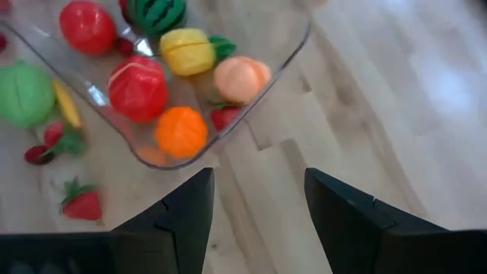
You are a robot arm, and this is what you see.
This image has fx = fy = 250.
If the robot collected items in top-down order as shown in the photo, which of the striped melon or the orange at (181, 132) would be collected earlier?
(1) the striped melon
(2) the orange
1
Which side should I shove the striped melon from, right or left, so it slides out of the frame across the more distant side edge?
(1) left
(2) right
1
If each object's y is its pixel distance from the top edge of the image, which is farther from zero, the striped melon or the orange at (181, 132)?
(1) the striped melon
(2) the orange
2
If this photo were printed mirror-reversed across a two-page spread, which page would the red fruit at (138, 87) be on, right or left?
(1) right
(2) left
1
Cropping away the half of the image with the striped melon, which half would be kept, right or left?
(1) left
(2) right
2
